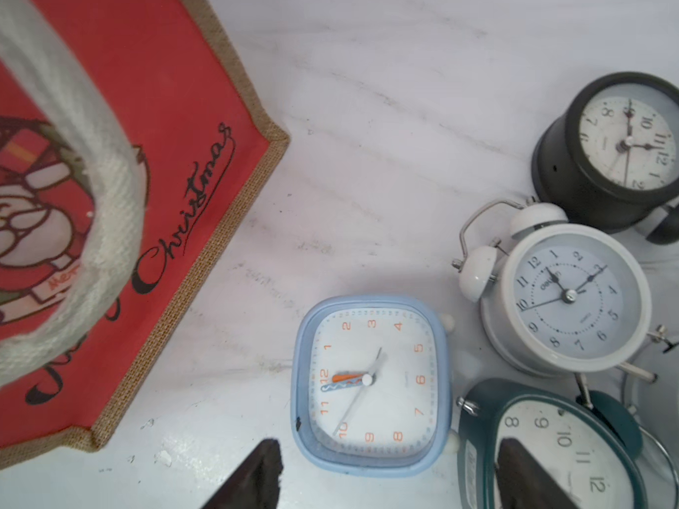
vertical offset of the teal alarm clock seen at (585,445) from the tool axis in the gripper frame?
Down by 6.3cm.

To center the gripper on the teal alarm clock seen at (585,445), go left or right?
Right.

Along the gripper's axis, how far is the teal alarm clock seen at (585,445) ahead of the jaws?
Approx. 5.3cm.

